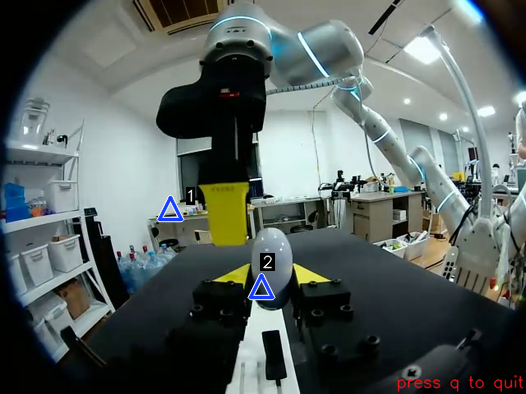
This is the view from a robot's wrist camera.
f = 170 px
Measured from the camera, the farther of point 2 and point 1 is point 1.
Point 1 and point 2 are 3.23 meters apart.
